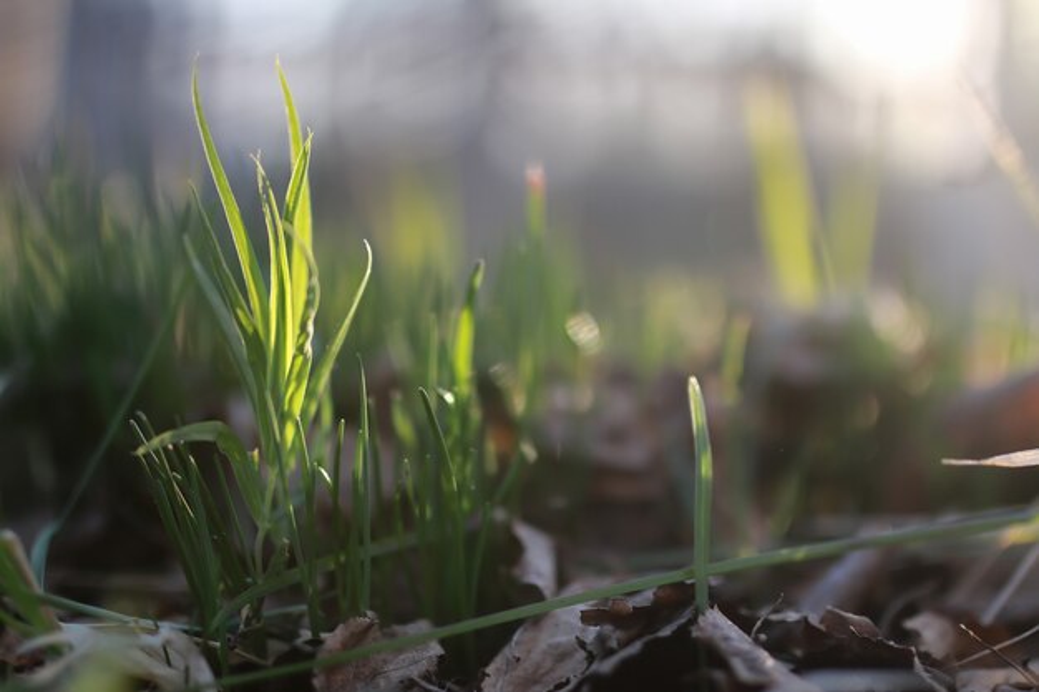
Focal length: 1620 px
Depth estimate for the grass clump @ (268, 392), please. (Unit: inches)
15.7

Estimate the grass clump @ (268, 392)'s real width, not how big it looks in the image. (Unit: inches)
2.2

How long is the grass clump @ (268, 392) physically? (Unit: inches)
5.4

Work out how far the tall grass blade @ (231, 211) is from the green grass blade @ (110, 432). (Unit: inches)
3.2

